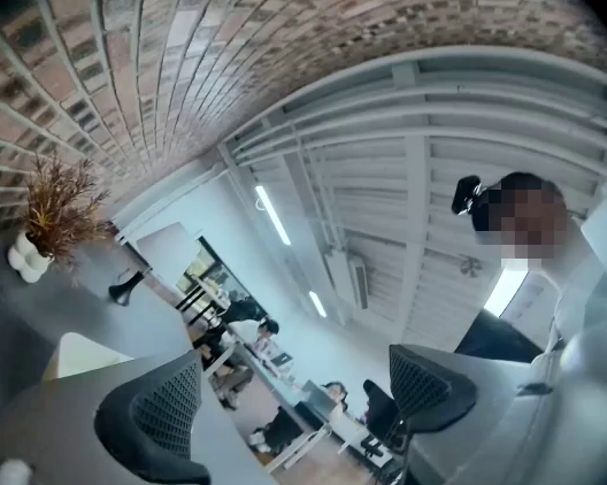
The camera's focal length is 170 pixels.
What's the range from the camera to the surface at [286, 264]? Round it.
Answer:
around 166 inches
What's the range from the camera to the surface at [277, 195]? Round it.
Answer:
around 134 inches
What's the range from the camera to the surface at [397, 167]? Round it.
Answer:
around 64 inches
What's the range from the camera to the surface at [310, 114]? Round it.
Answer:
around 55 inches
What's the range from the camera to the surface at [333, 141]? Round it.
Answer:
around 59 inches
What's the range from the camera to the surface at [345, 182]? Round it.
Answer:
around 87 inches
